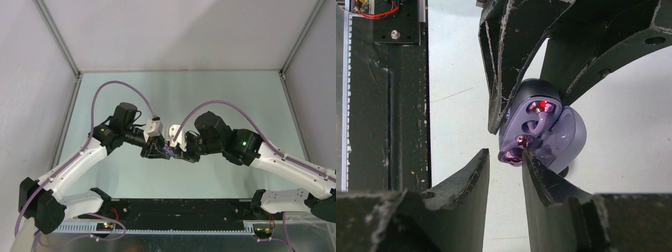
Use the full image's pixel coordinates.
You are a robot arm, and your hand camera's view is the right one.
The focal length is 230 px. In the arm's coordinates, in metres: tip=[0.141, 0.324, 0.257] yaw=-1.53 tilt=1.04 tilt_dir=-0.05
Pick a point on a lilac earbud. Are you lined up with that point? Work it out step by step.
Lilac earbud: pixel (514, 154)
Where the gripper would land if lowered straight down: (504, 153)
Offset right in the picture ≈ 0.006 m
Offset up in the picture ≈ 0.000 m
Picture right, in the arm's axes = (cos(yaw), sin(yaw)) = (cos(-1.53), sin(-1.53)) = (0.041, -0.999)
Picture up, in the arm's axes = (-sin(yaw), cos(yaw)) = (0.999, 0.041)
Move = offset right × picture right + offset up × picture up = 0.006 × (0.041, -0.999) + 0.000 × (0.999, 0.041) = (0.000, -0.006) m
Goal = tip + move = (0.141, 0.324) + (0.000, -0.006) = (0.141, 0.318) m
Distance to move = √(0.000² + (-0.006)²) = 0.006 m
Lined up (within 0.02 m)? 0.006 < 0.02, so yes
